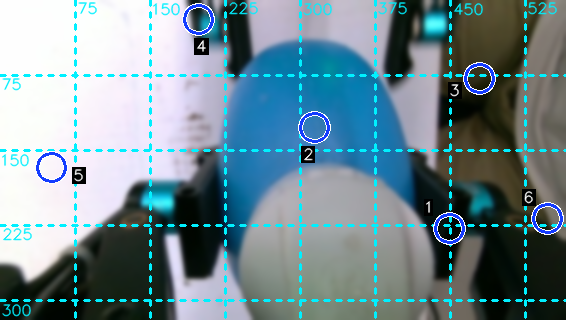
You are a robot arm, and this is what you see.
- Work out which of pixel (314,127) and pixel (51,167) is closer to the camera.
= pixel (314,127)
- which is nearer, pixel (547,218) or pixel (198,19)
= pixel (198,19)
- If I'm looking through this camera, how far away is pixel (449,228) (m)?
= 0.074
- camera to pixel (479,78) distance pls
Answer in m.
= 0.418
